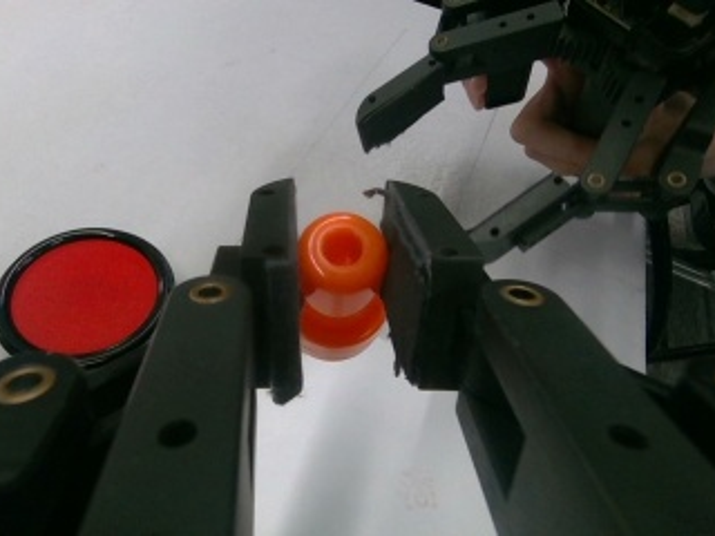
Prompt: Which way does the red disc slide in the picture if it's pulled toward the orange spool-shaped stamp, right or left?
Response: Right

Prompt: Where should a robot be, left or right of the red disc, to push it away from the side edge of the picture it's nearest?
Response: Left

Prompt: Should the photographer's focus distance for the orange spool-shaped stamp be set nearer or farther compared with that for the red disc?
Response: Nearer

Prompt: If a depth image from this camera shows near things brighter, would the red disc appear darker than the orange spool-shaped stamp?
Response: Yes

